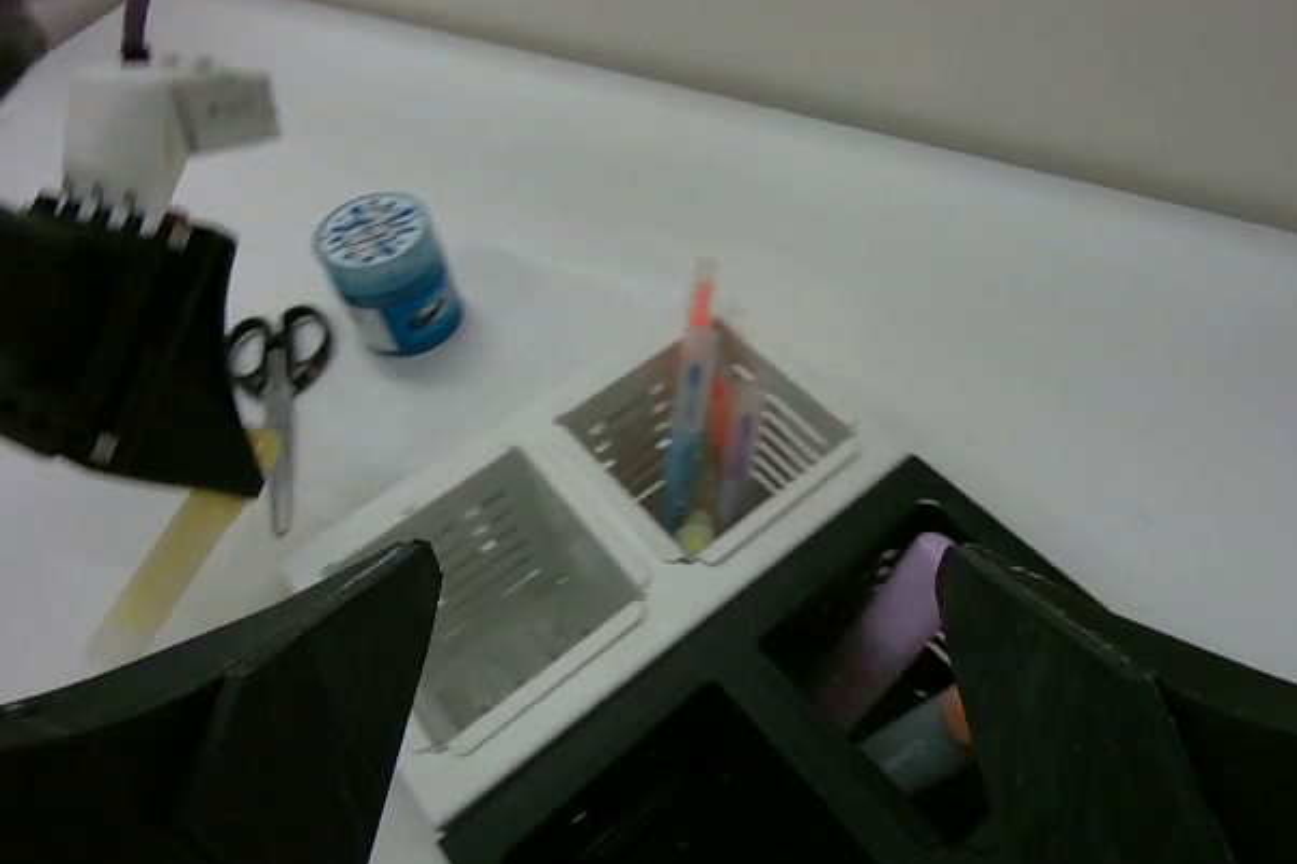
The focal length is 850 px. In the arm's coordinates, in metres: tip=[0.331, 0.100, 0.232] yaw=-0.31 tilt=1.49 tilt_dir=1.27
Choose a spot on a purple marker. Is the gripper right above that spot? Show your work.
Purple marker: pixel (897, 623)
Going straight down, the gripper lands at: (718, 830)
Error right in the image ≈ 0.061 m
Error up in the image ≈ 0.045 m
Image right, in the arm's axes = (cos(yaw), sin(yaw)) = (cos(-0.31), sin(-0.31)) = (0.952, -0.305)
Image up, in the arm's axes = (-sin(yaw), cos(yaw)) = (0.305, 0.952)
Move = error right · image right + error up · image up = 0.061 · (0.952, -0.305) + 0.045 · (0.305, 0.952) = (0.072, 0.024) m
New position = tip + move = (0.331, 0.100) + (0.072, 0.024) = (0.403, 0.124) m
Distance to move = √(0.072² + 0.024²) = 0.076 m
Lined up (within 0.02 m)? 0.076 ≥ 0.02, so no
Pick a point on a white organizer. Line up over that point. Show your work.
White organizer: pixel (567, 591)
Going straight down, the gripper lands at: (718, 830)
Error right in the image ≈ -0.064 m
Error up in the image ≈ 0.096 m
Image right, in the arm's axes = (cos(yaw), sin(yaw)) = (cos(-0.31), sin(-0.31)) = (0.952, -0.305)
Image up, in the arm's axes = (-sin(yaw), cos(yaw)) = (0.305, 0.952)
Move = error right · image right + error up · image up = -0.064 · (0.952, -0.305) + 0.096 · (0.305, 0.952) = (-0.032, 0.111) m
New position = tip + move = (0.331, 0.100) + (-0.032, 0.111) = (0.299, 0.211) m
Distance to move = √((-0.032)² + 0.111²) = 0.116 m
Lined up before the move (within 0.02 m)? 0.116 ≥ 0.02, so no
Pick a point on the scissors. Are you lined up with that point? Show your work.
Scissors: pixel (270, 369)
Going straight down, the gripper lands at: (718, 830)
Error right in the image ≈ -0.259 m
Error up in the image ≈ 0.254 m
Image right, in the arm's axes = (cos(yaw), sin(yaw)) = (cos(-0.31), sin(-0.31)) = (0.952, -0.305)
Image up, in the arm's axes = (-sin(yaw), cos(yaw)) = (0.305, 0.952)
Move = error right · image right + error up · image up = -0.259 · (0.952, -0.305) + 0.254 · (0.305, 0.952) = (-0.169, 0.321) m
New position = tip + move = (0.331, 0.100) + (-0.169, 0.321) = (0.162, 0.421) m
Distance to move = √((-0.169)² + 0.321²) = 0.363 m
Lined up (within 0.02 m)? 0.363 ≥ 0.02, so no
